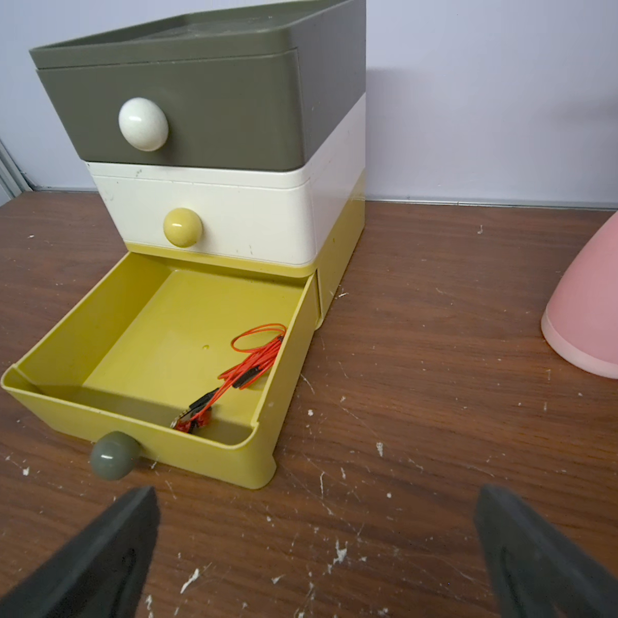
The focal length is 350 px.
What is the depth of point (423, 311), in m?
0.342
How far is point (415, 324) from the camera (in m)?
0.332
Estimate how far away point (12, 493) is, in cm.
25.9
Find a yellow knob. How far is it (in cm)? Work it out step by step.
Pixel: (182, 222)
Edge pixels: (164, 227), (202, 227)
Apparent size = 202 - 164 = 38 px
True size ~ 2.9 cm
Distance = focal length * true size / apparent size = 350 * 2.9 / 38 = 26.7 cm
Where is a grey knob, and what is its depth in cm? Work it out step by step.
Pixel: (117, 451)
Edge pixels: (93, 446), (134, 466)
Apparent size = sqrt((134 - 93)**2 + (466 - 446)**2) = 46 px
True size ~ 2.9 cm
Distance = focal length * true size / apparent size = 350 * 2.9 / 46 = 22.1 cm
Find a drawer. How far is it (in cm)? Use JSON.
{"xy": [134, 355], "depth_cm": 33.1}
